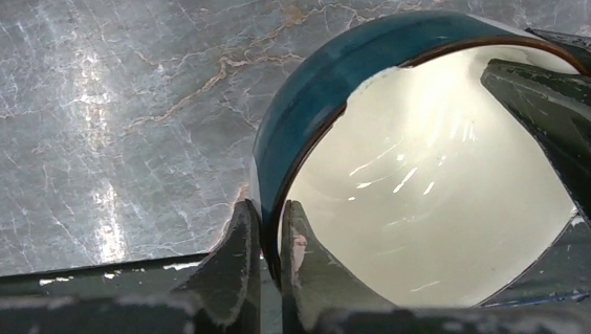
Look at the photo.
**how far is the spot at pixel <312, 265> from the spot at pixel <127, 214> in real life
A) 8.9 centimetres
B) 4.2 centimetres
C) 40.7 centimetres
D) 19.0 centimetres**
D) 19.0 centimetres

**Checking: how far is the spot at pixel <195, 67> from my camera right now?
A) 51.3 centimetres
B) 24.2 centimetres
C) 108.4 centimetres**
B) 24.2 centimetres

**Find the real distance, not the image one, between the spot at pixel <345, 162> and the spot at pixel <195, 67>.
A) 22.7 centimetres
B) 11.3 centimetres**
B) 11.3 centimetres

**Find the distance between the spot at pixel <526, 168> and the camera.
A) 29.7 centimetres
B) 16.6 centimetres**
B) 16.6 centimetres

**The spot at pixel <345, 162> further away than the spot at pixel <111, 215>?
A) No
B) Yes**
A) No

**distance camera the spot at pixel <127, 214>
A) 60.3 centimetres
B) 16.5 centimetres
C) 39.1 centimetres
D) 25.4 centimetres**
D) 25.4 centimetres

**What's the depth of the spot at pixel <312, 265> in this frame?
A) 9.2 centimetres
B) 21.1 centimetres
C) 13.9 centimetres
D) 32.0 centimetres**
A) 9.2 centimetres

